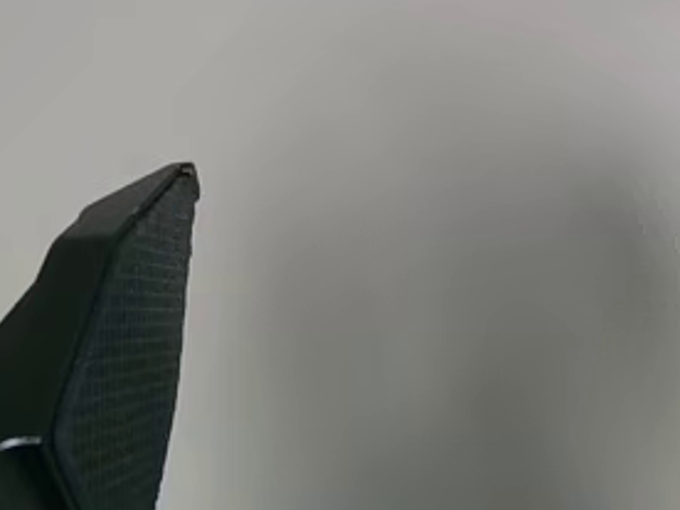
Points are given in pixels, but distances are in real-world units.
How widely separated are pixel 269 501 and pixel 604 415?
0.08 meters

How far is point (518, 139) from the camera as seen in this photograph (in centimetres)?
25.3

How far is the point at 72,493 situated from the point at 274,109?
0.19 metres

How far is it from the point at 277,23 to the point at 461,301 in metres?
0.10

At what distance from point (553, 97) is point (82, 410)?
0.635 ft

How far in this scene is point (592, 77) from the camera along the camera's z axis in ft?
0.85

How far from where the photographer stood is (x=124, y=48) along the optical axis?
0.29m

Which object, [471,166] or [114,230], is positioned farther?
[471,166]

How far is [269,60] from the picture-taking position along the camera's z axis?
0.910 ft

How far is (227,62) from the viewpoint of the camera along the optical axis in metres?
0.28

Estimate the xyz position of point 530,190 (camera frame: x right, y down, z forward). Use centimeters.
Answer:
(4.9, -1.7, 24.6)

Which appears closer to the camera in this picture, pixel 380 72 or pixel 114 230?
pixel 114 230

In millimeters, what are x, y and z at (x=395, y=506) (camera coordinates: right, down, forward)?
(12, 54, 217)

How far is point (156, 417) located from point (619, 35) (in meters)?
0.20

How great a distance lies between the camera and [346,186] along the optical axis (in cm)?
25.5

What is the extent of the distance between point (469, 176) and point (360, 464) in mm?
78

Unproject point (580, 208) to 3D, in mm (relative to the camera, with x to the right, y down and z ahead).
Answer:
(61, -12, 242)

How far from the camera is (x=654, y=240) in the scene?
235 mm

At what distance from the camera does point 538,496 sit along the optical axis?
0.700ft

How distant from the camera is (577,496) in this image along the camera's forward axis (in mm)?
212
